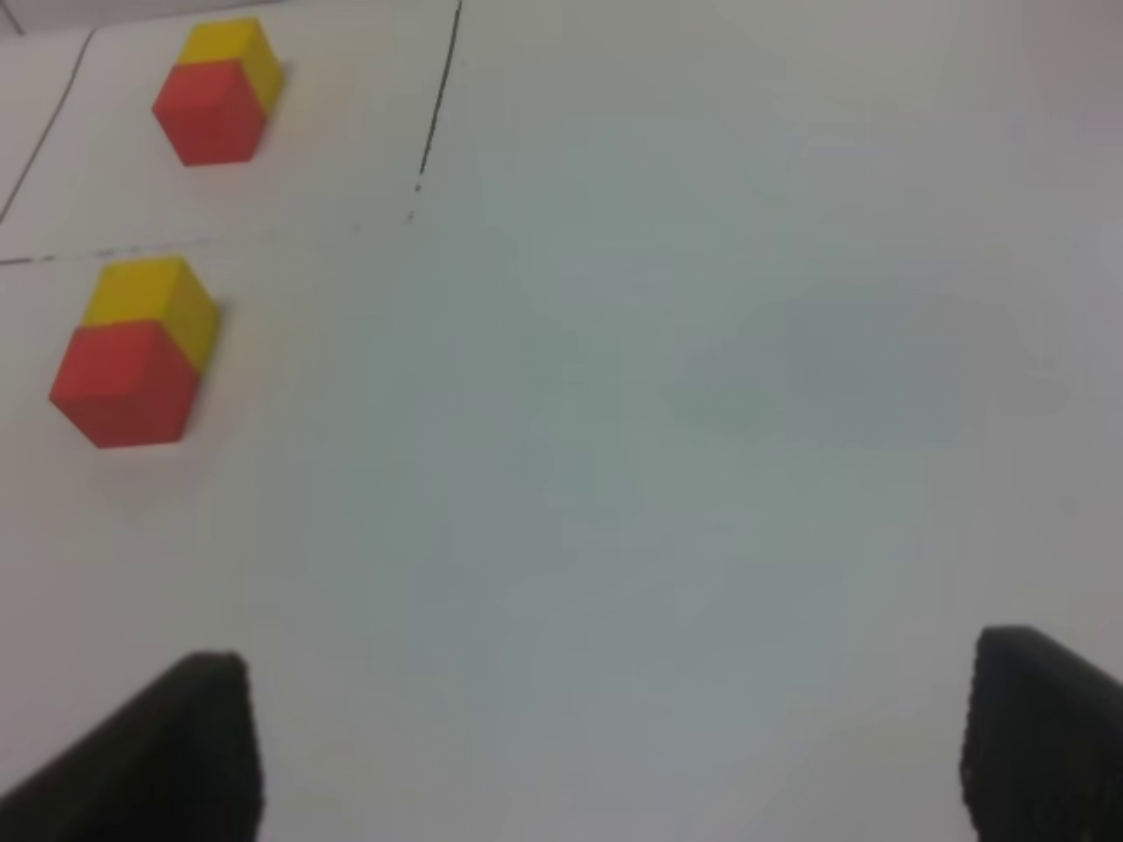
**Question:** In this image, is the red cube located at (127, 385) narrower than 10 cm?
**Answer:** yes

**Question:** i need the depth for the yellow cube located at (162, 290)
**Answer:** 47.8 cm

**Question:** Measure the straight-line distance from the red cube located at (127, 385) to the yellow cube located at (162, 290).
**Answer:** 5.3 cm

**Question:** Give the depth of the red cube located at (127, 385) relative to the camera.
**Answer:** 44.8 cm

